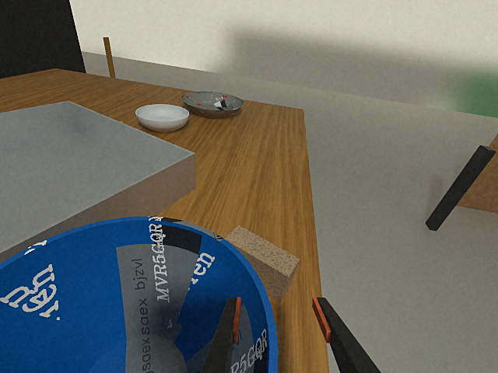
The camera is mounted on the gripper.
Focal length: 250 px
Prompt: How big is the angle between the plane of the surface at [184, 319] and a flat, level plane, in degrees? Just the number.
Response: 54

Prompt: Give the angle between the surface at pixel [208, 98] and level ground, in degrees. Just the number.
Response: 48

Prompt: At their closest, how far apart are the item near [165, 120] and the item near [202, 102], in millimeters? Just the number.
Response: 23

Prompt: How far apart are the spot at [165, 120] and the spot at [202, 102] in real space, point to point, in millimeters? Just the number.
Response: 152

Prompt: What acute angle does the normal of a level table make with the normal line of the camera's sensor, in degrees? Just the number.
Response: 56

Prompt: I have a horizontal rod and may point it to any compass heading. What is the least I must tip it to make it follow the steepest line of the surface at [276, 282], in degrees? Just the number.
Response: 90

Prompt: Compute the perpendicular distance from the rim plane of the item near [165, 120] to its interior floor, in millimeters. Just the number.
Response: 21

